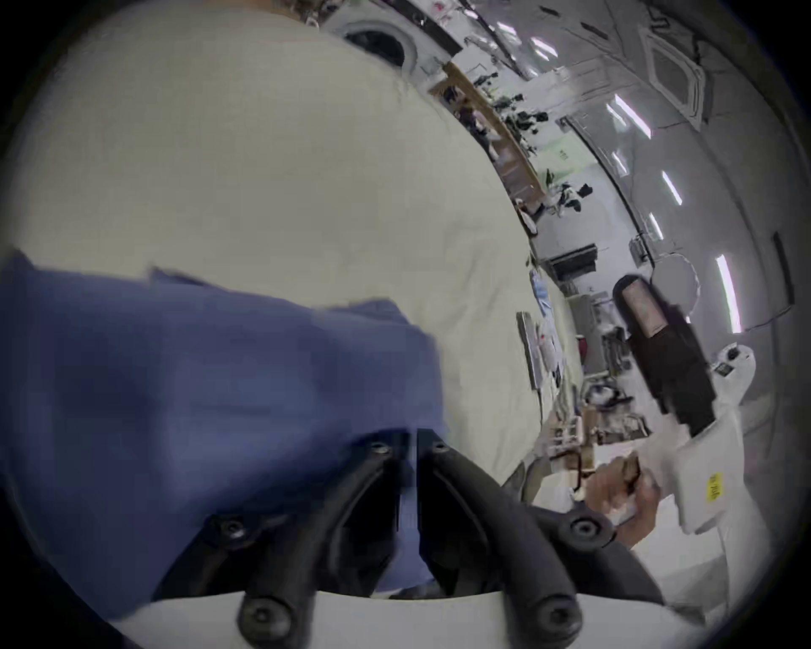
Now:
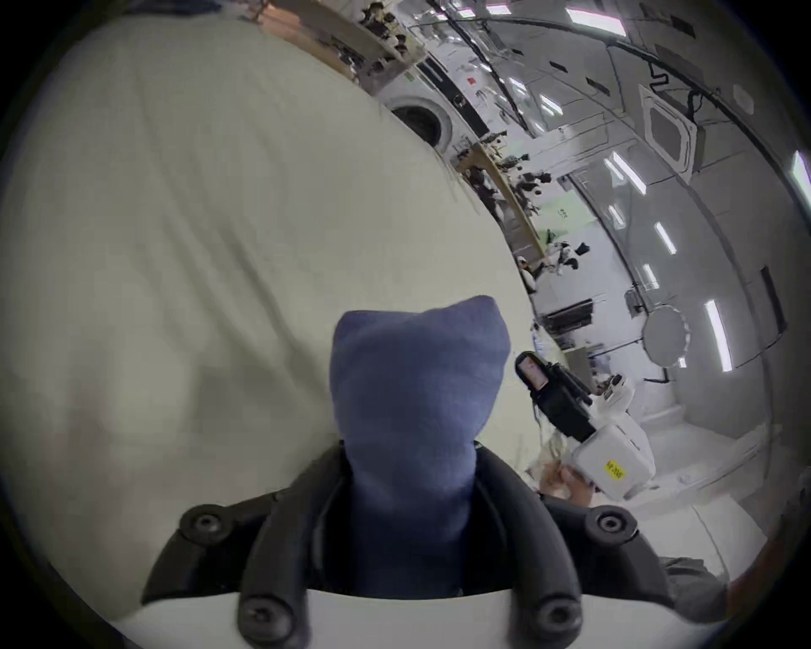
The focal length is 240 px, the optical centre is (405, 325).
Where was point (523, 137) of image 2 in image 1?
[516, 80]
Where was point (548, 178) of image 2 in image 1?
[545, 116]
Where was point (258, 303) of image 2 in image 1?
out of view
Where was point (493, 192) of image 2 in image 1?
[486, 132]
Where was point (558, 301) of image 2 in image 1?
[560, 245]
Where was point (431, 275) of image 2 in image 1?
[288, 142]
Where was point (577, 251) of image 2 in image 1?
[579, 193]
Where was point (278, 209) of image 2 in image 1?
out of view
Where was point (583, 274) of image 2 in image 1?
[586, 218]
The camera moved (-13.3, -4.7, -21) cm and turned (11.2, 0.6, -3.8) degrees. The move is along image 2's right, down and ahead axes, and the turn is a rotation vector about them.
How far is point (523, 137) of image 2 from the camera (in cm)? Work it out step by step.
In image 1: (516, 80)
Lens distortion: too large to triangulate
Estimated depth ≈ 505.9 cm
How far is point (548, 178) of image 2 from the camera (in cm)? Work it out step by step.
In image 1: (545, 116)
Lens distortion: too large to triangulate
Estimated depth ≈ 336.7 cm
